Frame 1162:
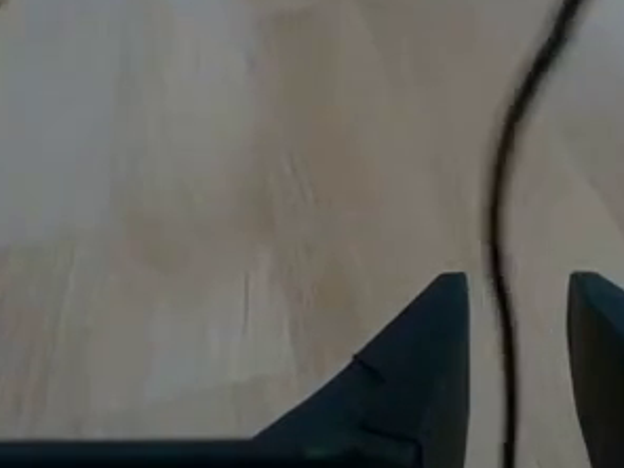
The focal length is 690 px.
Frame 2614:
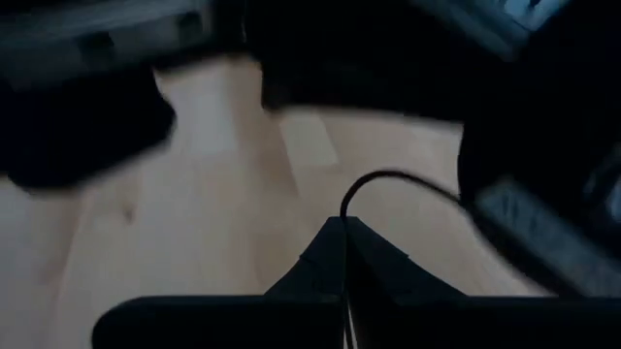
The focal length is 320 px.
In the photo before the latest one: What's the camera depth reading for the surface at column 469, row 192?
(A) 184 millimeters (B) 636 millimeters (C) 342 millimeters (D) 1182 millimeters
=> A
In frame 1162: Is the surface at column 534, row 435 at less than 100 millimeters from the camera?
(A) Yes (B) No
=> B
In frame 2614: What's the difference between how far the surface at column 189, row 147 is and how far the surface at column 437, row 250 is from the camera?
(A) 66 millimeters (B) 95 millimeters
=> A
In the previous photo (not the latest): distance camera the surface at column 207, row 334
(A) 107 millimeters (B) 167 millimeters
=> B
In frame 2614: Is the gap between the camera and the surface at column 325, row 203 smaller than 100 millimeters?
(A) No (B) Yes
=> A
